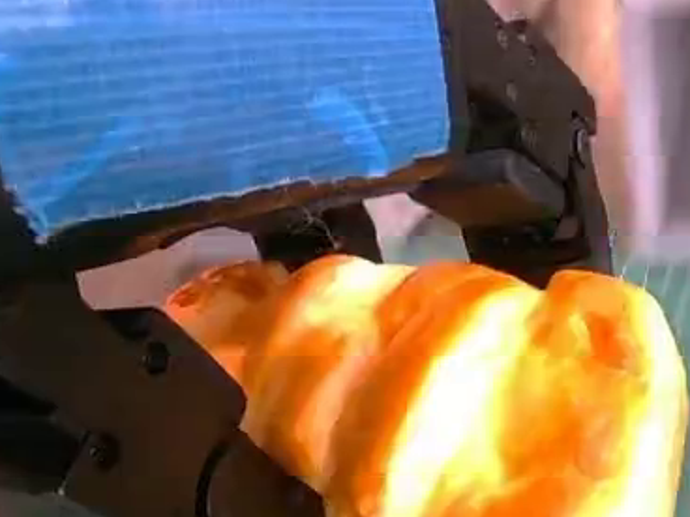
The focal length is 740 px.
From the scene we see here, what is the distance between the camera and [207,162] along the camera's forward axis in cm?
6.5

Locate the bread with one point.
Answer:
(465, 429)

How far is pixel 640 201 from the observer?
4.552ft

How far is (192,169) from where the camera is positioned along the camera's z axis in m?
0.064

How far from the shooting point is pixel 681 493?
213 mm
